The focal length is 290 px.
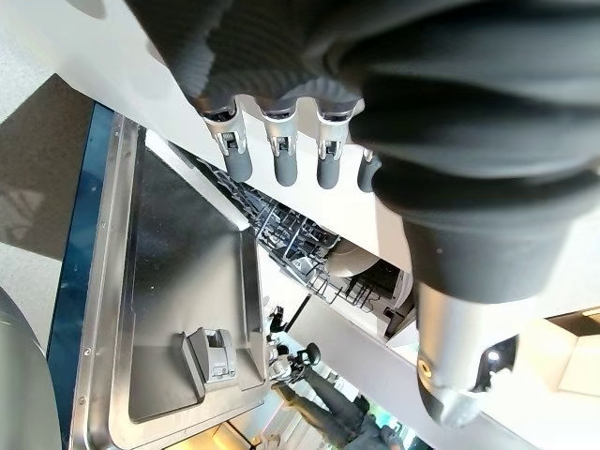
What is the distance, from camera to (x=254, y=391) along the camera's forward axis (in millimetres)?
601

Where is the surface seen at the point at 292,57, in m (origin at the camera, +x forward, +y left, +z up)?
(0.067, 0.003, 0.042)

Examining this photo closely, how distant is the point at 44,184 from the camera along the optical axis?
600 mm

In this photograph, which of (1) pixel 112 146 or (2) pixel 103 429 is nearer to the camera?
(2) pixel 103 429

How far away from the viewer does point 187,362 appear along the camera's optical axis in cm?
42.5

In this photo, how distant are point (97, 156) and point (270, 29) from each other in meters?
0.46

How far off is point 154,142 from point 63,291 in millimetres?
268

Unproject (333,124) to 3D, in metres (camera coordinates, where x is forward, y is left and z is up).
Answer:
(0.147, -0.013, 0.059)

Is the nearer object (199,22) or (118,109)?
(199,22)

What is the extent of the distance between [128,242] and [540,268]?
0.42 metres

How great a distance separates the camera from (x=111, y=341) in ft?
1.07

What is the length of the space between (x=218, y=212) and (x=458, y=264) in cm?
70.7

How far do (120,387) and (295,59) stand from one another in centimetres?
37.1

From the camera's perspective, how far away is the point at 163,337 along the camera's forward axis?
1.323 ft

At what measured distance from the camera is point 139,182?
42.0 centimetres

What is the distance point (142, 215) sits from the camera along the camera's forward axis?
43.7cm

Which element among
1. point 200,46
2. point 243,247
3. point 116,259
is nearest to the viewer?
point 200,46

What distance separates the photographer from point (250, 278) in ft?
2.52

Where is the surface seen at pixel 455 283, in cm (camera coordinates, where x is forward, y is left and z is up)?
(7.5, -3.8, -1.1)

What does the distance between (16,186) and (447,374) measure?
2.585 ft

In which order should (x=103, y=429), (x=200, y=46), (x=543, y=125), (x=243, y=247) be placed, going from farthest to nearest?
(x=243, y=247), (x=103, y=429), (x=200, y=46), (x=543, y=125)

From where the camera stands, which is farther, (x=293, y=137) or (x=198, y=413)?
(x=198, y=413)

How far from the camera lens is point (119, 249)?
371 mm
